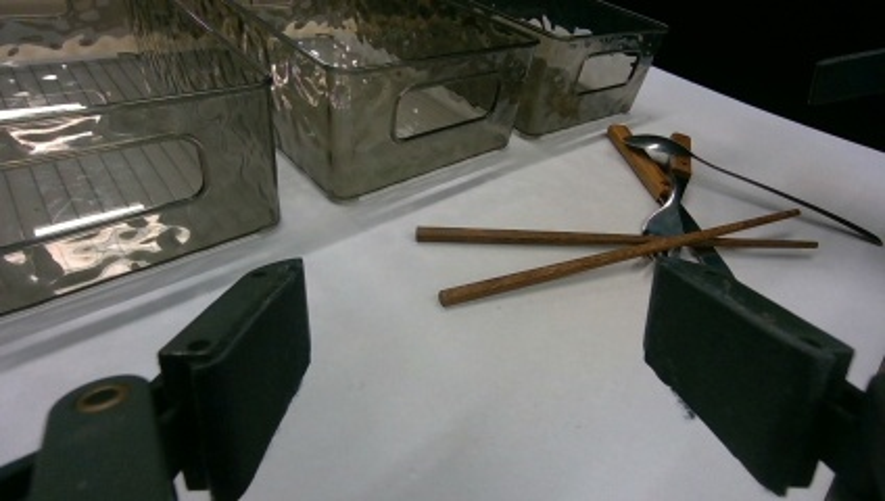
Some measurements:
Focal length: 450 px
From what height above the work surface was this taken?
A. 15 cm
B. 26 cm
A.
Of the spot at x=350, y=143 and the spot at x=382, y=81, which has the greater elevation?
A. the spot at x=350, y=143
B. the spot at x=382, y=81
B.
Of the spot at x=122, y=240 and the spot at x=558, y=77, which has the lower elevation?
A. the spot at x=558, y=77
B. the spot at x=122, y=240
B.
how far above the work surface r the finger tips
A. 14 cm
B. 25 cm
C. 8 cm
C.
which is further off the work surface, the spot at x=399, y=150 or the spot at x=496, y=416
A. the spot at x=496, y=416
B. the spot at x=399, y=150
B.
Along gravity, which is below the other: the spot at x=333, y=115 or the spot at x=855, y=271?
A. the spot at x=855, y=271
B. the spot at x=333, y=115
A.
